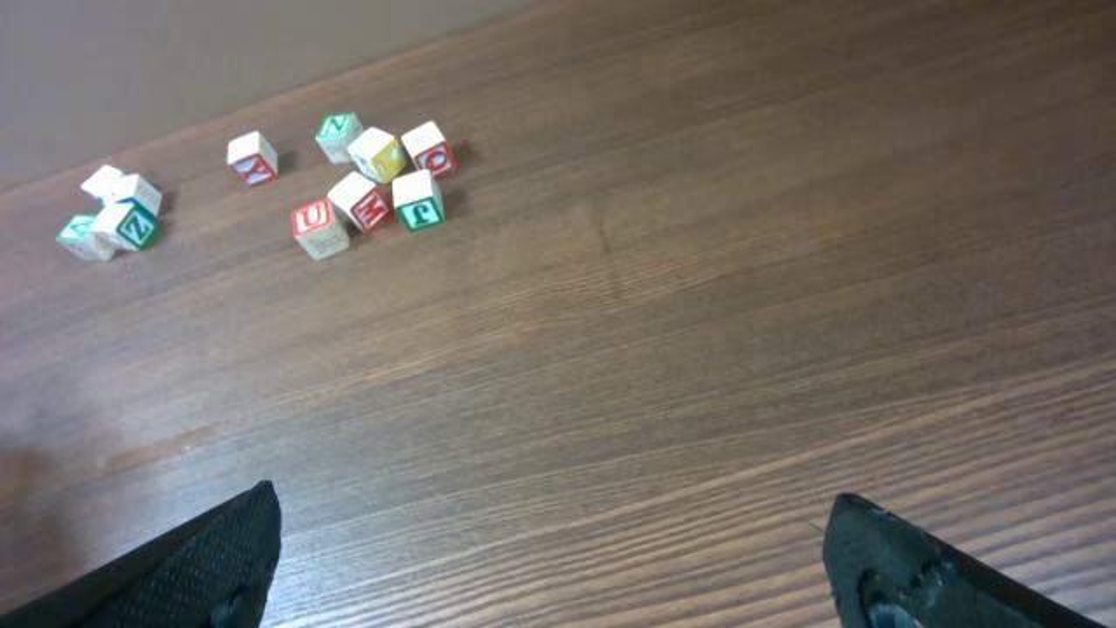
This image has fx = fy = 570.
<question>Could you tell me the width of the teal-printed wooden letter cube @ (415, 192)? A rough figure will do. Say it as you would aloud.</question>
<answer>Three centimetres</answer>
